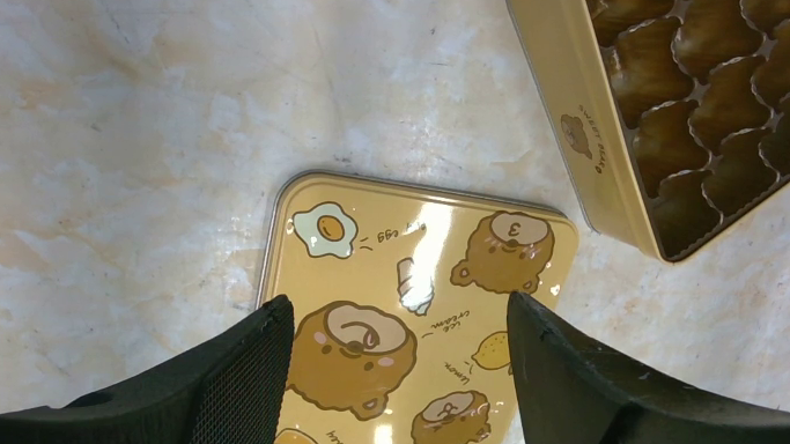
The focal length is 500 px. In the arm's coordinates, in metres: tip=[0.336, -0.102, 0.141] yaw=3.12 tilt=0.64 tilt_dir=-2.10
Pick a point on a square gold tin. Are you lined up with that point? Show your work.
Square gold tin: at (400, 259)
Spot straight below the gripper: (323, 213)
Offset right in the image ≈ 0.041 m
Offset up in the image ≈ -0.030 m
Image right, in the arm's axes = (cos(yaw), sin(yaw)) = (cos(3.12), sin(3.12)) = (-1.000, 0.022)
Image up, in the arm's axes = (-sin(yaw), cos(yaw)) = (-0.022, -1.000)
Move = offset right × image right + offset up × image up = 0.041 × (-1.000, 0.022) + (-0.030) × (-0.022, -1.000) = (-0.040, 0.031) m
New position = tip + move = (0.336, -0.102) + (-0.040, 0.031) = (0.296, -0.071) m
Length of the move = √((-0.040)² + 0.031²) = 0.051 m
Lined up (within 0.02 m)? 0.051 ≥ 0.02, so no
